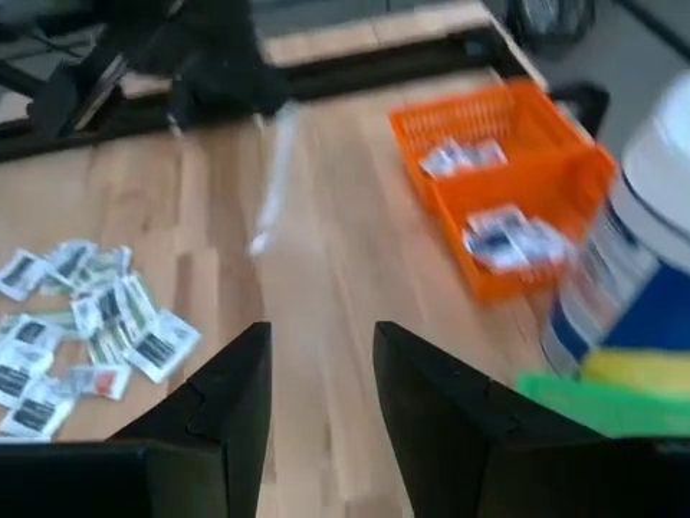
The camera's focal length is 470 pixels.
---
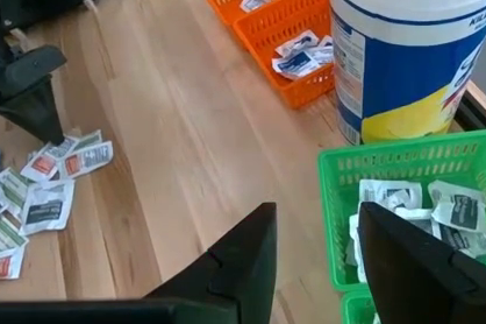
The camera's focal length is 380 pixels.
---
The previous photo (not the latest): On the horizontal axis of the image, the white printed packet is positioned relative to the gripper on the left.
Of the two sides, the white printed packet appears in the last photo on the left.
